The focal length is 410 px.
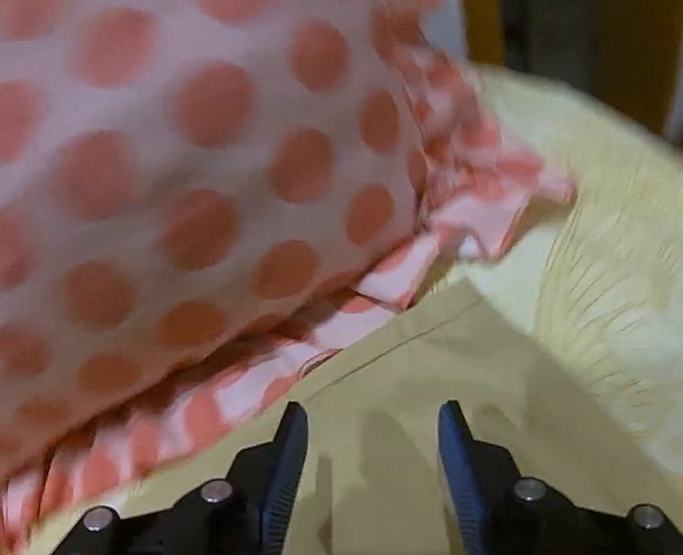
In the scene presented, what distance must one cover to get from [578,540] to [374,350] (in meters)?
0.130

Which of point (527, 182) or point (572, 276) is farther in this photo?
point (527, 182)

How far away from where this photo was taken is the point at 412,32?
0.593ft

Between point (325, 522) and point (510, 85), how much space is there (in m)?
0.324

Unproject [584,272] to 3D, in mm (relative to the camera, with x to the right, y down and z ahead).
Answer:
(115, -4, 171)

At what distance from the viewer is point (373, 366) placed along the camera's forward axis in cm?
17.3

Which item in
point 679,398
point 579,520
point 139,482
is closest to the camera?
point 579,520

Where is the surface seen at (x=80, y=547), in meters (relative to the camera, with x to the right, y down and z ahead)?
(-0.053, 0.051, 0.055)

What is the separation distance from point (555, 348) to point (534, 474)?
5.5cm

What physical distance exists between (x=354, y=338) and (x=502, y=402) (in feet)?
0.237

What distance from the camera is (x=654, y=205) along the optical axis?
0.592 ft

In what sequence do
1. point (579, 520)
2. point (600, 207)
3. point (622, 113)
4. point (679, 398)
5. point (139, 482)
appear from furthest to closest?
point (622, 113) > point (600, 207) > point (139, 482) > point (679, 398) > point (579, 520)

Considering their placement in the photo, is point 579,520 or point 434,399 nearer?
point 579,520

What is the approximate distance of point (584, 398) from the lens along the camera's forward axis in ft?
0.456

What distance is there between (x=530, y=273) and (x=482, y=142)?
3.15 inches

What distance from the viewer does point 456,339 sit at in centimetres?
17.2

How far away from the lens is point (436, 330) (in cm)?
17.6

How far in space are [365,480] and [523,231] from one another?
140mm

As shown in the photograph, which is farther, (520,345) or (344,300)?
(344,300)

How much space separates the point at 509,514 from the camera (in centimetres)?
6.6

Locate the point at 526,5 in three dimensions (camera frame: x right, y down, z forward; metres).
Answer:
(0.437, -0.696, 0.782)

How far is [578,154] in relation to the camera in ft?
0.707

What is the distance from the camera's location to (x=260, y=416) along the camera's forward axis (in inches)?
6.82
